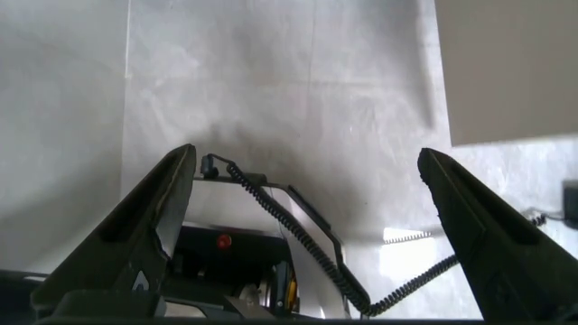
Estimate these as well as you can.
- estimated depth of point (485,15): 396 millimetres
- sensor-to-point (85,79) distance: 717 millimetres
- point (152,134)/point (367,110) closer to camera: point (367,110)
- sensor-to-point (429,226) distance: 700 millimetres
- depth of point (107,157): 808 millimetres
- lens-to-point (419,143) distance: 698 millimetres
